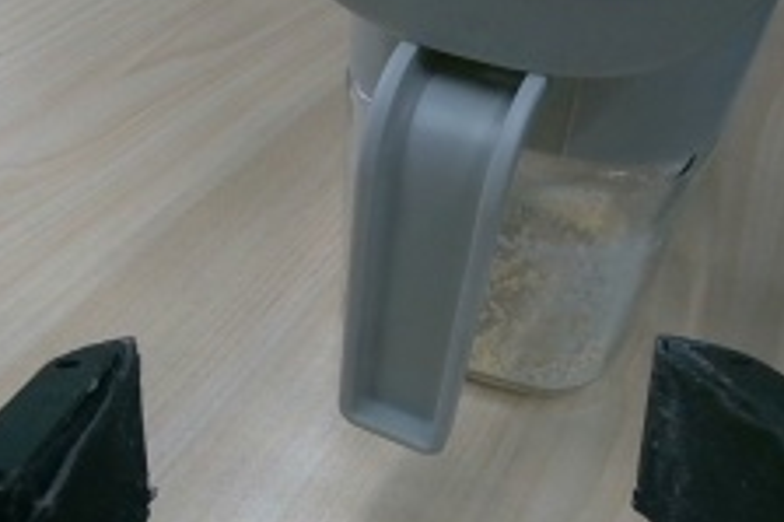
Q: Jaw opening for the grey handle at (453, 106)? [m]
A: 0.021
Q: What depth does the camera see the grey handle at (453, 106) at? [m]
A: 0.110
